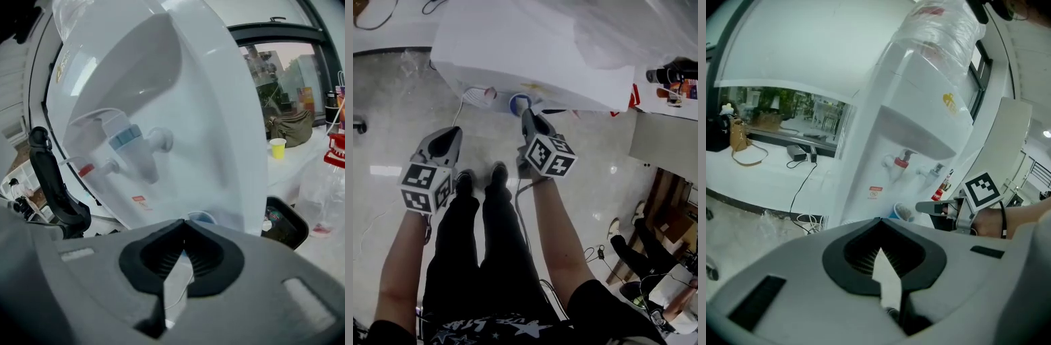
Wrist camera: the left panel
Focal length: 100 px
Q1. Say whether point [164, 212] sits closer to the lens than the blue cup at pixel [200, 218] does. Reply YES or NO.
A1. NO

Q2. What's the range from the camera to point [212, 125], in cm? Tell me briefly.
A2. From where the picture was taken, point [212, 125] is about 8 centimeters away.

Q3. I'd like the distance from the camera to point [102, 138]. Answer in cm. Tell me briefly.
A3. From the lens, point [102, 138] is about 14 centimeters away.

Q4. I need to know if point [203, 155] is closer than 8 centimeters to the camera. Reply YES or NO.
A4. NO

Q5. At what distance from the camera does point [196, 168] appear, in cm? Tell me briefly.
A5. Point [196, 168] is at a depth of 11 centimeters.

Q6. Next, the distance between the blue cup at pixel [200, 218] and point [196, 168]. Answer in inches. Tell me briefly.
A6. The distance separating the blue cup at pixel [200, 218] and point [196, 168] is roughly 4 inches.

